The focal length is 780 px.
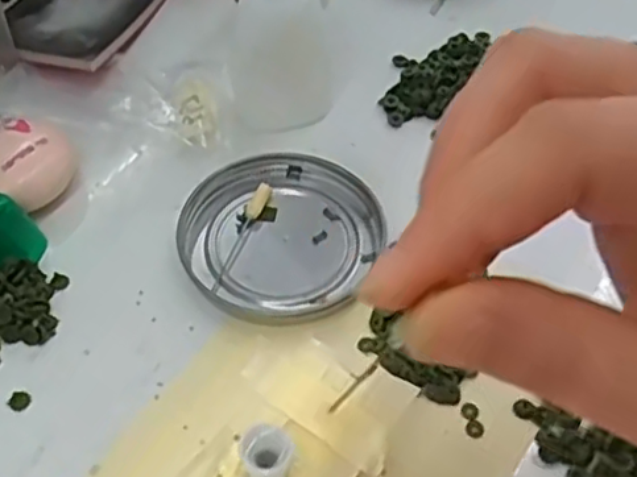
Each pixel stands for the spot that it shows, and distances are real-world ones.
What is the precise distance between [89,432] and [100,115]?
0.16 metres

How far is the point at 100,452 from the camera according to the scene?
257 millimetres

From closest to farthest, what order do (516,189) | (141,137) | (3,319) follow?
(516,189)
(3,319)
(141,137)

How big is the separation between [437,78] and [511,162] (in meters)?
0.25

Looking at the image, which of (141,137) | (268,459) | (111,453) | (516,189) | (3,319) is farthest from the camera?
(141,137)

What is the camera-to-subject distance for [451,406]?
26.8 cm

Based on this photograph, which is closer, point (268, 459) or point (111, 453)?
point (268, 459)

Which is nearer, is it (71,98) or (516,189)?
(516,189)

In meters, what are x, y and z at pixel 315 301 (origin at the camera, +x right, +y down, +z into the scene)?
(-0.001, 0.024, 0.294)

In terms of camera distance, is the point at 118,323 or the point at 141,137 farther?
the point at 141,137

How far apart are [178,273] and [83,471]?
3.16 inches

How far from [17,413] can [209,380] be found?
0.07 m

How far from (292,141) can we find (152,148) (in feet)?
0.20

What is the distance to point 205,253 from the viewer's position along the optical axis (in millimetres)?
304

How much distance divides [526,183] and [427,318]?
0.090ft

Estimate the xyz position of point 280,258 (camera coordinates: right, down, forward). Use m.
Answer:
(-0.015, 0.008, 0.307)

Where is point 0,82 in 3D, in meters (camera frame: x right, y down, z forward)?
(-0.148, -0.073, 0.357)

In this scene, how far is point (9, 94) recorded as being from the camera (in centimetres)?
35.6

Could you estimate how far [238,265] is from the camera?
0.30 metres

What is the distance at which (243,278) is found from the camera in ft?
0.98

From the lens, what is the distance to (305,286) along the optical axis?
0.30 meters

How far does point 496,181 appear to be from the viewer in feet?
0.43

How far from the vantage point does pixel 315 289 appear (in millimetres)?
297
